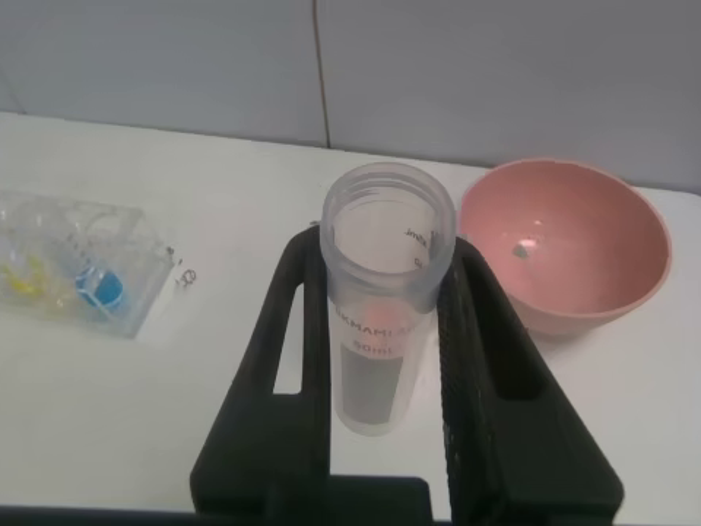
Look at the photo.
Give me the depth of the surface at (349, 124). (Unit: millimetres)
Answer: It's about 496 millimetres away.
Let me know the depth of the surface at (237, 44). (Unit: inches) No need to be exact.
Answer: Close to 18 inches.
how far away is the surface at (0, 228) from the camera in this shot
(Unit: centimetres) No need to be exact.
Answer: The depth is 47 centimetres.
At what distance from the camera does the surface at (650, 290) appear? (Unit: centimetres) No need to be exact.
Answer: Approximately 31 centimetres.
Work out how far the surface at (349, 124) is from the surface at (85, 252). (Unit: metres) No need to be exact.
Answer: That's roughly 0.28 metres.
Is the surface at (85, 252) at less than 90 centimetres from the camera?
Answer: yes
